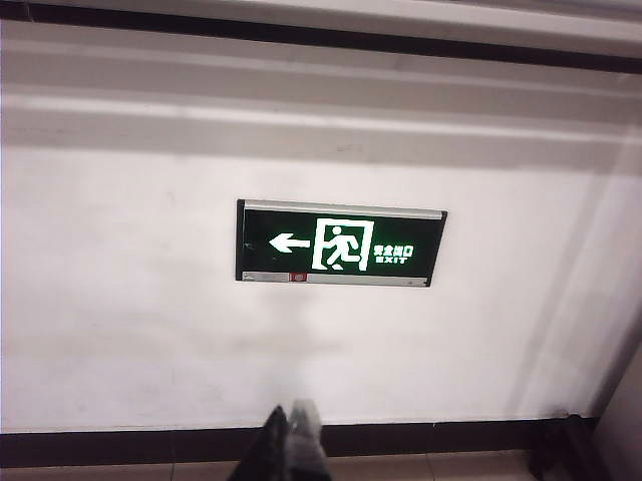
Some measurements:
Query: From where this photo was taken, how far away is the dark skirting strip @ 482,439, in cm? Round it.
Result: 110 centimeters
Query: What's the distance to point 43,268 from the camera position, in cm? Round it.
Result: 65 centimeters
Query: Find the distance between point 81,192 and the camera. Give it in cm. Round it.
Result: 61 centimeters
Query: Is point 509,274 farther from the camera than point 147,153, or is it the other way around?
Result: Point 509,274
